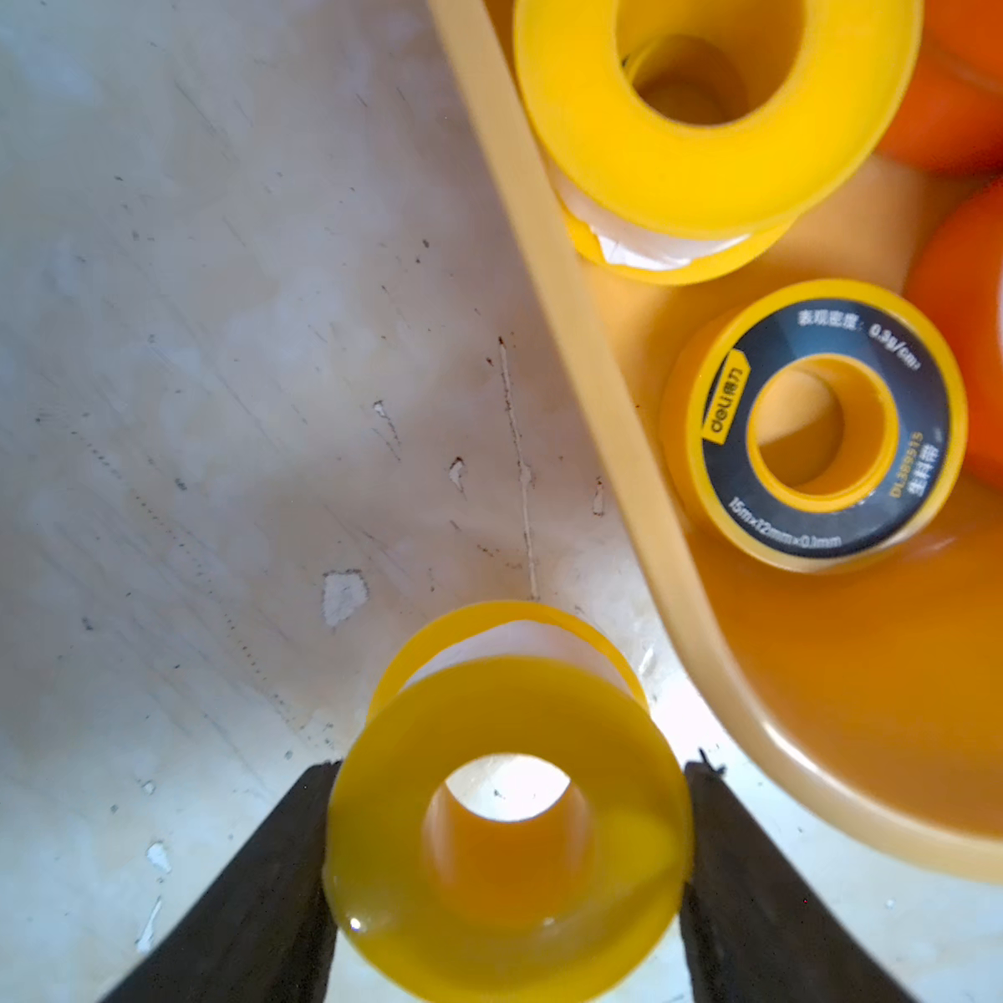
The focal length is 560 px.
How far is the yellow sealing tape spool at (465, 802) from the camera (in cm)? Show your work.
Physical span ≈ 5.3 cm
Edges: (330, 802), (689, 802)
Span in pixels = 689 − 330 = 359 px
Distance = focal length × physical span / span in pixels = 560 × 5.3 / 359 = 8.3 cm
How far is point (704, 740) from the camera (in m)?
0.13
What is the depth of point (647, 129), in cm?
8.4
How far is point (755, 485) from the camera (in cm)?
11.0
